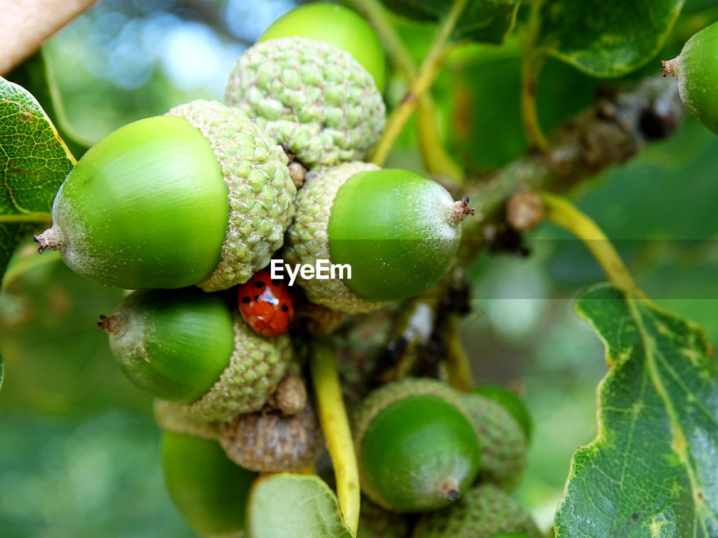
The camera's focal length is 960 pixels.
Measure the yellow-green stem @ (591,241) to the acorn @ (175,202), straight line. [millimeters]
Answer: 56 millimetres
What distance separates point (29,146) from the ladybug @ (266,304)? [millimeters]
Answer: 29 millimetres
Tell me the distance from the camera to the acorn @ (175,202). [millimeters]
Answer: 86 millimetres
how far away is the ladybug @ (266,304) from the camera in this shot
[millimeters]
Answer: 93 millimetres
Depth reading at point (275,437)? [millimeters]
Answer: 103 millimetres
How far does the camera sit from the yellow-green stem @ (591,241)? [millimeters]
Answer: 119 millimetres
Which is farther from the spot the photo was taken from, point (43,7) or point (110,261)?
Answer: Point (43,7)
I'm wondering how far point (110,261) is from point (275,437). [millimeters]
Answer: 29 millimetres
